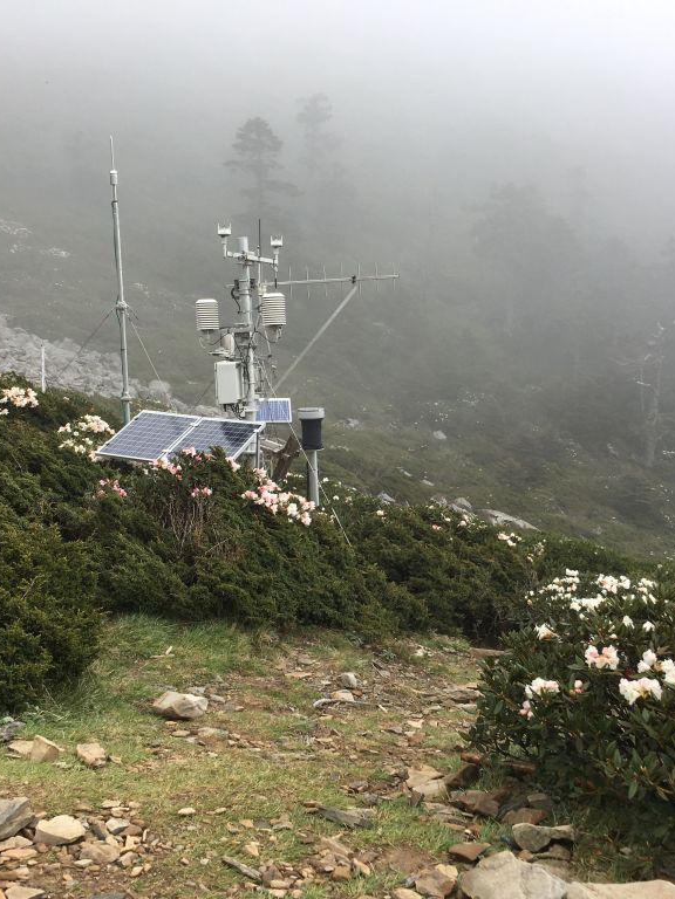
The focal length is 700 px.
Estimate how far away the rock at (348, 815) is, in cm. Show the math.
Edge pixels: (317, 814), (372, 821)
Physical size: about 28.4 cm
Size in the image = sqrt((372 - 317)^2 + (821 - 814)^2) = 55 px
Depth = focal length * physical size / size in the image = 700 * 28.4 / 55 = 361.5 cm
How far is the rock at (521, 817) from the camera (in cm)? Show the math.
Edge pixels: (501, 817), (545, 815)
Physical size: about 22.4 cm
Size in the image = sqrt((545 - 501)^2 + (817 - 815)^2) = 44 px
Depth = focal length * physical size / size in the image = 700 * 22.4 / 44 = 356.4 cm
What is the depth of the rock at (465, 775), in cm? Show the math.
Edge pixels: (449, 789), (478, 764)
Physical size: about 22.7 cm
Size in the image = sqrt((478 - 449)^2 + (789 - 764)^2) = 38 px
Depth = focal length * physical size / size in the image = 700 * 22.7 / 38 = 418.2 cm
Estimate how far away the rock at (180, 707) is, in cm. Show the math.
Edge pixels: (152, 702), (208, 711)
Physical size: about 39.8 cm
Size in the image = sqrt((208 - 152)^2 + (711 - 702)^2) = 57 px
Depth = focal length * physical size / size in the image = 700 * 39.8 / 57 = 488.8 cm
